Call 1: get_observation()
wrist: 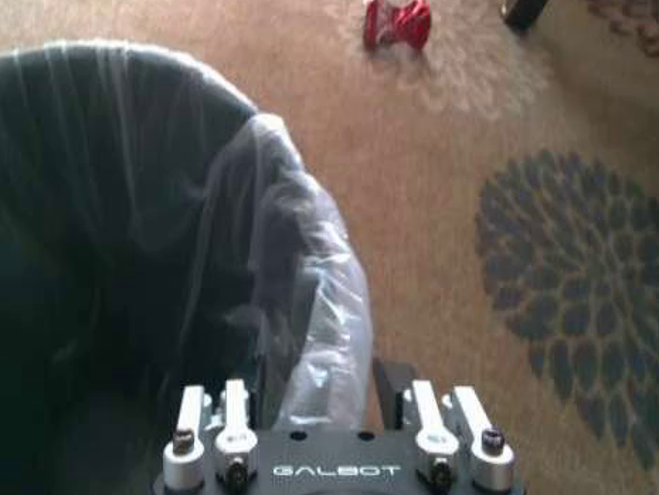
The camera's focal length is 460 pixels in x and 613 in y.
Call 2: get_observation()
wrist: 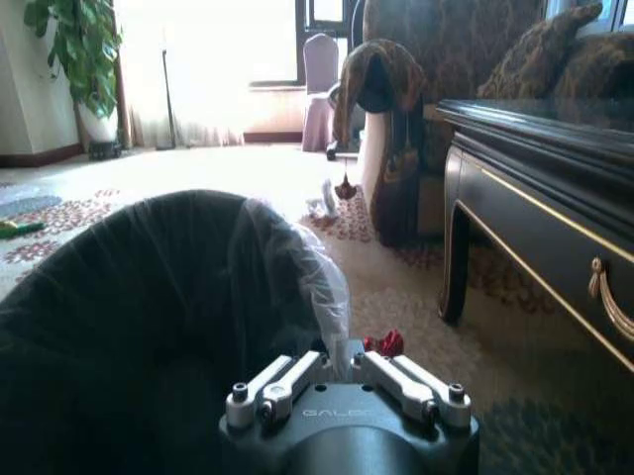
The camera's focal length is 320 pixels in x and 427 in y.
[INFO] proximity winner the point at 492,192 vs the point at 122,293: point at 122,293
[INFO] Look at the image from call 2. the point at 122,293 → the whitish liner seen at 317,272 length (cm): 14
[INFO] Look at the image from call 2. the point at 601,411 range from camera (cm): 75
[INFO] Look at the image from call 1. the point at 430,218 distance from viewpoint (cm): 60
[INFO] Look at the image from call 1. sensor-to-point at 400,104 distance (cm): 70
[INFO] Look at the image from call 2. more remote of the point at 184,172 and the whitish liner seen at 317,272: point at 184,172
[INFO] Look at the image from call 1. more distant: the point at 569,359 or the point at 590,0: point at 590,0
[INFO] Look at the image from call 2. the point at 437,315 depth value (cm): 105
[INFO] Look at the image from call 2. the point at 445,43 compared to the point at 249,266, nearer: point at 249,266
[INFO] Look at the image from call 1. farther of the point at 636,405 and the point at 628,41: point at 628,41
